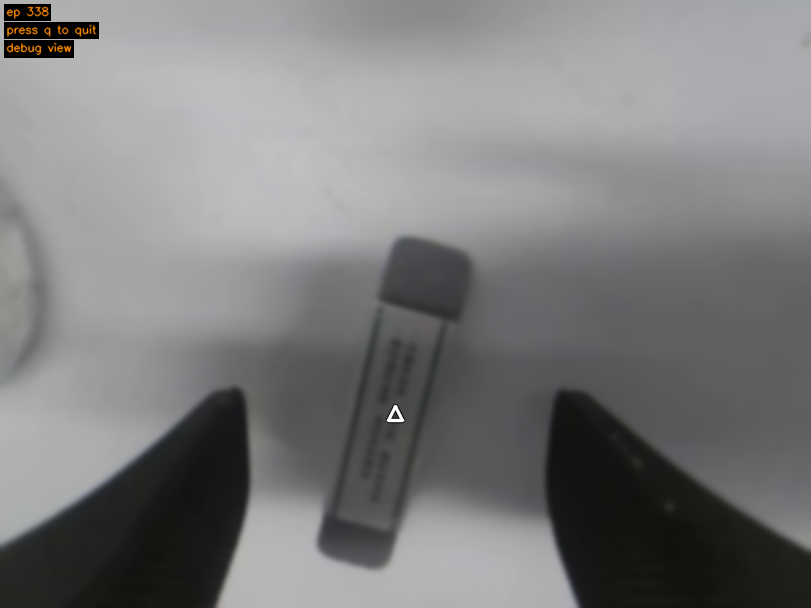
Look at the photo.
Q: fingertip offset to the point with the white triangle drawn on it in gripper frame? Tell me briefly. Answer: That's 0 millimeters left, 6 millimeters up and 4 millimeters forward.
